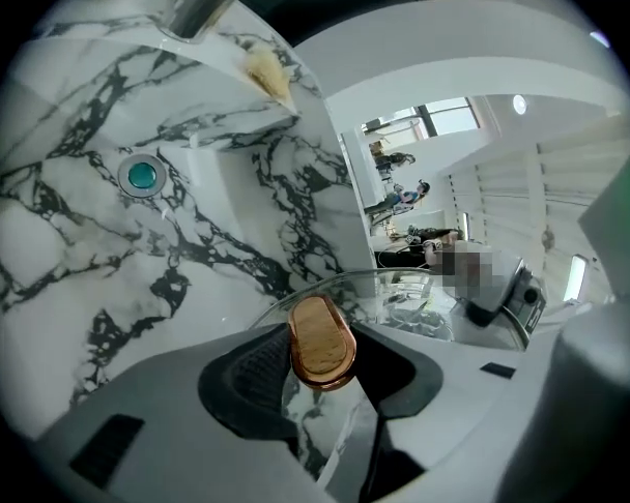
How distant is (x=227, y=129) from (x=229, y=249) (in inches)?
6.82

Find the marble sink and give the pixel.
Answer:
[113,245]

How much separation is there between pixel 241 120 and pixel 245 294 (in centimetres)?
24.7

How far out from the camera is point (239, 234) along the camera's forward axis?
23.0 centimetres

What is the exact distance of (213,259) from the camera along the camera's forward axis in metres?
0.189

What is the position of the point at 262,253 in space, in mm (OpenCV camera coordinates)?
(-90, 3, 263)

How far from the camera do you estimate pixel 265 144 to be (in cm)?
24.6

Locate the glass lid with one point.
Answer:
(412, 297)

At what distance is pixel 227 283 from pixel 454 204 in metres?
5.332

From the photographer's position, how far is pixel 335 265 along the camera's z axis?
0.879ft

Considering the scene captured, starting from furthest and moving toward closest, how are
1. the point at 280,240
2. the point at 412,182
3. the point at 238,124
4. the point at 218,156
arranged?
the point at 412,182 → the point at 280,240 → the point at 218,156 → the point at 238,124

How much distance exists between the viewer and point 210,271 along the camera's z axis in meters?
0.182

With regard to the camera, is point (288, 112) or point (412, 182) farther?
point (412, 182)

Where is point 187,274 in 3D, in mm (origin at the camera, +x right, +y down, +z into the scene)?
(-151, 28, 156)

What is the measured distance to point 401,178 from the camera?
11.238 ft

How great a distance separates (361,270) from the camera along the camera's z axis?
0.251 meters

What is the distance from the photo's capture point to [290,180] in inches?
9.97

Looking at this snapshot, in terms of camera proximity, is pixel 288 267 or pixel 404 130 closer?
pixel 288 267

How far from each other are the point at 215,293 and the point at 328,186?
0.725 feet
